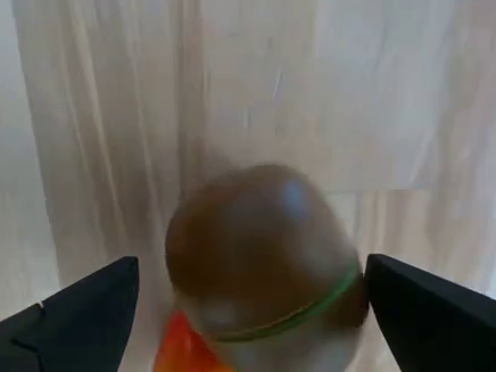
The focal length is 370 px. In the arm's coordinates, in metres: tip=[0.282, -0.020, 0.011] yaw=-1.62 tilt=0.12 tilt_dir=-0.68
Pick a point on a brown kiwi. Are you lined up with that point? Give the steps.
Brown kiwi: at (277, 298)
Spot straight below the gripper: (260, 268)
Error right in the image ≈ 0.001 m
Error up in the image ≈ 0.001 m
Image right, in the arm's axes = (cos(yaw), sin(yaw)) = (cos(-1.62), sin(-1.62)) = (-0.049, -0.999)
Image up, in the arm's axes = (-sin(yaw), cos(yaw)) = (0.999, -0.049)
Move = error right * image right + error up * image up = 0.001 * (-0.049, -0.999) + 0.001 * (0.999, -0.049) = (0.001, -0.001) m
Goal = tip + move = (0.282, -0.020) + (0.001, -0.001) = (0.283, -0.021) m
Length of the move = sqrt(0.001^2 + (-0.001)^2) = 0.001 m
Lined up (within 0.02 m)? 0.001 < 0.02, so yes
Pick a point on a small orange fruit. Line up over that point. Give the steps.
Small orange fruit: at (190, 366)
Spot straight below the gripper: (260, 268)
Error right in the image ≈ -0.021 m
Error up in the image ≈ -0.032 m
Image right, in the arm's axes = (cos(yaw), sin(yaw)) = (cos(-1.62), sin(-1.62)) = (-0.049, -0.999)
Image up, in the arm's axes = (-sin(yaw), cos(yaw)) = (0.999, -0.049)
Move = error right * image right + error up * image up = -0.021 * (-0.049, -0.999) + (-0.032) * (0.999, -0.049) = (-0.031, 0.023) m
Goal = tip + move = (0.282, -0.020) + (-0.031, 0.023) = (0.251, 0.003) m
Length of the move = sqrt((-0.031)^2 + 0.023^2) = 0.039 m
Lined up before moving (within 0.02 m)? 0.039 >= 0.02, so no
